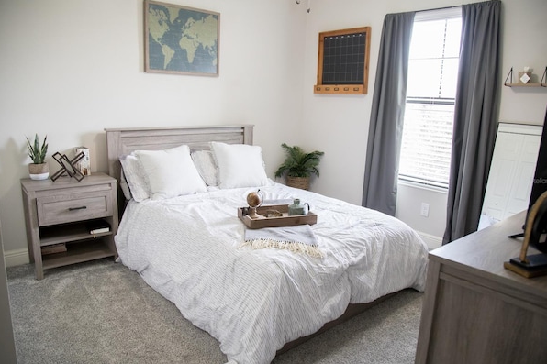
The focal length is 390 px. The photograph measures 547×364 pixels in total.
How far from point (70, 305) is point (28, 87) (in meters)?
1.71

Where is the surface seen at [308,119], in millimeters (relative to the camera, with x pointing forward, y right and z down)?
(4890, 439, -776)

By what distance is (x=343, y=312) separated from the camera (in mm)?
2381

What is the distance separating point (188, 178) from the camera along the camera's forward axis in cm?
340

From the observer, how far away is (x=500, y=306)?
1400 mm

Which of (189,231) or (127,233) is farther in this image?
(127,233)

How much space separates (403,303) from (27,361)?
92.6 inches

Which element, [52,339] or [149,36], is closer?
[52,339]

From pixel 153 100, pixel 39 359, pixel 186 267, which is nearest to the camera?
pixel 39 359

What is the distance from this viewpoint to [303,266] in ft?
7.18

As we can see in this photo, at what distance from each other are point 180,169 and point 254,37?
6.09ft

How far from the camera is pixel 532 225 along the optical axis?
1.40 meters

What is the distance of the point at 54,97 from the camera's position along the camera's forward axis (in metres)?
3.17

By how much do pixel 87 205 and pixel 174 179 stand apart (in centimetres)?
70

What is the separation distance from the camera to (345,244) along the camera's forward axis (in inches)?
97.9

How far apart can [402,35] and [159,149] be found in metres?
2.59

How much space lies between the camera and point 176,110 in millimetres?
3871

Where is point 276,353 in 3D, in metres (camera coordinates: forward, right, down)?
(2.16, 0.02, 0.94)

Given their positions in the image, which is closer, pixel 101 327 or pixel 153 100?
pixel 101 327

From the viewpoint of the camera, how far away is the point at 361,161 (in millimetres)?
4394

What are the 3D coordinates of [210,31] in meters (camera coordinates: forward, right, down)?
(3.92, -0.63, -1.50)

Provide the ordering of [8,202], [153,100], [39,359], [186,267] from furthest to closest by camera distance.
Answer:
[153,100], [8,202], [186,267], [39,359]

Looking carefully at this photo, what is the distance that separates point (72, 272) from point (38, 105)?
1.35 metres
